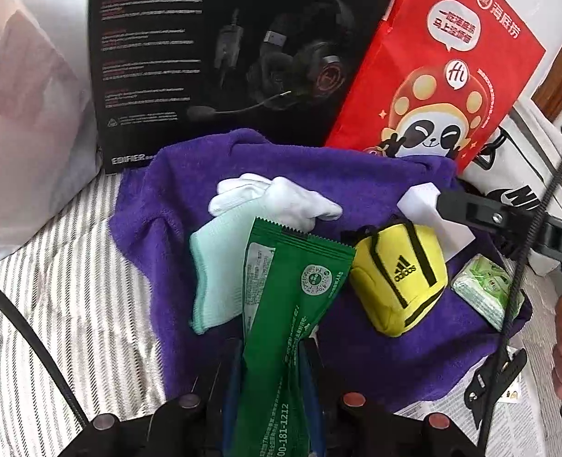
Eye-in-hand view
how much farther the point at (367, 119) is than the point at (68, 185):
0.067 m
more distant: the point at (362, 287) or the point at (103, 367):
The point at (362, 287)
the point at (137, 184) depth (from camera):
0.213 m
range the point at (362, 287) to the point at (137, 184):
0.194 m
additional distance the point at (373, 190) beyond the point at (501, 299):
0.083 m
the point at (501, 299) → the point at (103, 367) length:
0.321 m
